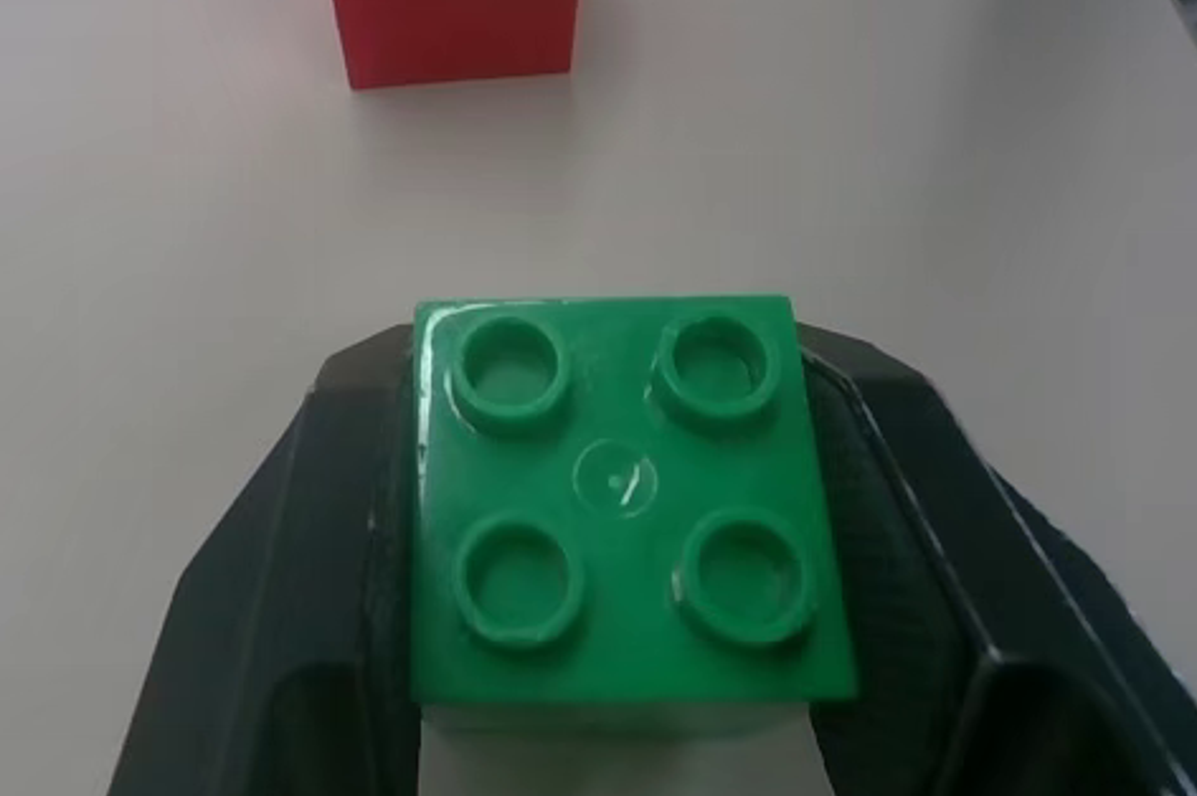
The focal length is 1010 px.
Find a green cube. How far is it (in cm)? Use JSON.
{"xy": [625, 513], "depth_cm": 7.3}
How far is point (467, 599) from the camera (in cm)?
6.9
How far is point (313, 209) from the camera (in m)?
0.132
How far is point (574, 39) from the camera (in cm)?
14.2
